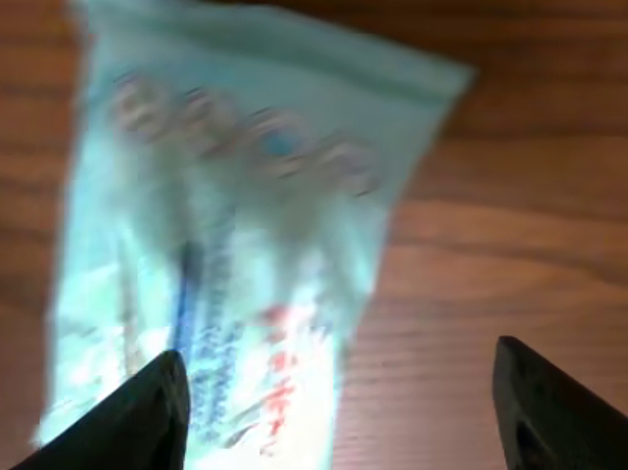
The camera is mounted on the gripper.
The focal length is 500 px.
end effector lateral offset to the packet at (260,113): 0.02 m to the left
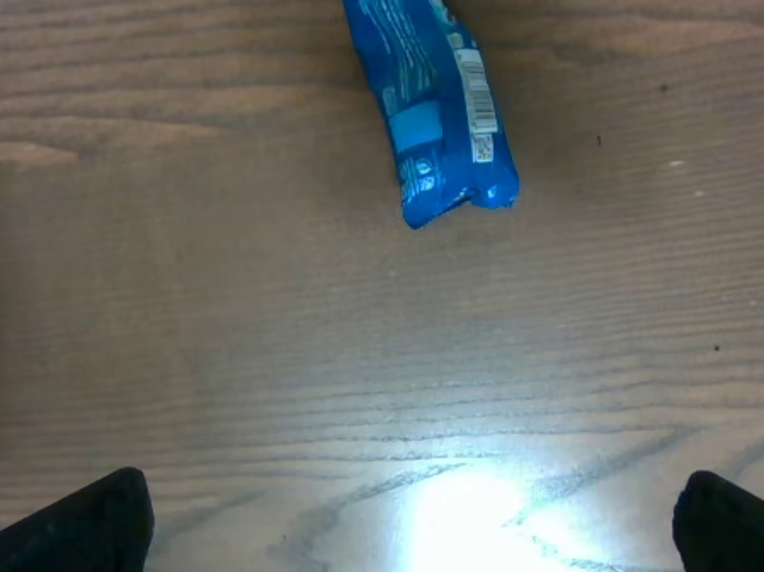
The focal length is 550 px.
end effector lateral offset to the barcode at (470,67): 0.03 m to the right
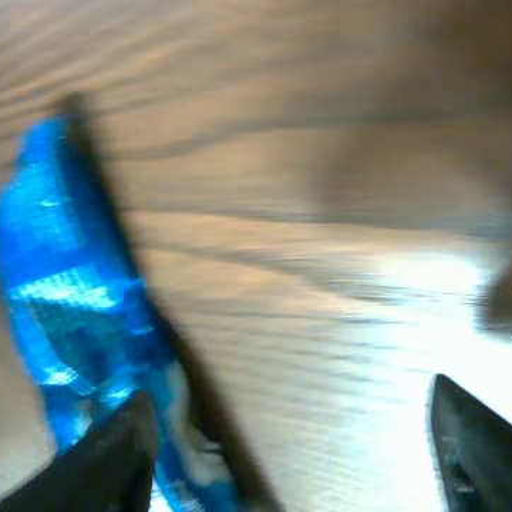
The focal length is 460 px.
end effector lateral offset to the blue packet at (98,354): 0.06 m to the left
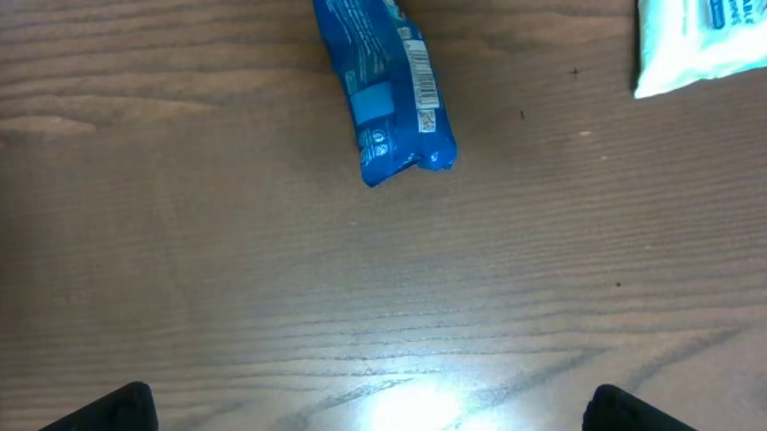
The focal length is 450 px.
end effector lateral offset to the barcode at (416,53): 0.03 m to the right
